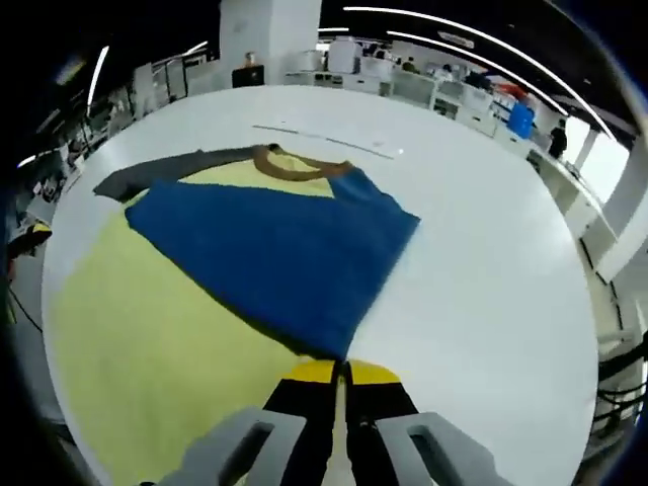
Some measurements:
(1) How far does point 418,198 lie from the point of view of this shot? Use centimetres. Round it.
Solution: 23 centimetres.
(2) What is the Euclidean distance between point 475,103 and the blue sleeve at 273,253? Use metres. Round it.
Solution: 2.23 metres.
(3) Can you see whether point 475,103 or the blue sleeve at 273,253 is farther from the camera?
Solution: Point 475,103.
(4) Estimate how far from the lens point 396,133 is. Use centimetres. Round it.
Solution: 37 centimetres.
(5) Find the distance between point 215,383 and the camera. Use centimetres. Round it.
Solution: 10 centimetres.
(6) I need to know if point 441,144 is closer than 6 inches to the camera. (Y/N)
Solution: N.
